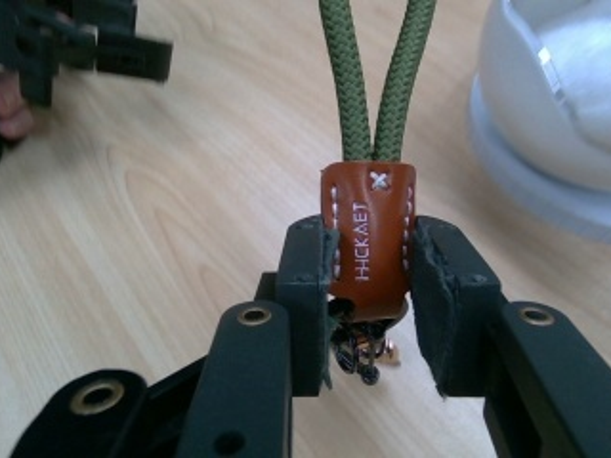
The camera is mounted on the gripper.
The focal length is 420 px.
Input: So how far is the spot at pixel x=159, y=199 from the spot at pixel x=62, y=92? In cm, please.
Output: My estimate is 13.6 cm.
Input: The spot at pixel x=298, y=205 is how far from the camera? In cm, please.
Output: 23.7 cm or so.
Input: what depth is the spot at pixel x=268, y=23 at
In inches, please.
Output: It's about 12.9 in away.
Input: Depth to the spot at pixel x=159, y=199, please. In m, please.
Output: 0.251 m.
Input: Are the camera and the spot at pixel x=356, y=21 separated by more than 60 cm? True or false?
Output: false
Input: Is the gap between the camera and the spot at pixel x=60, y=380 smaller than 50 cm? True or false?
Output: true
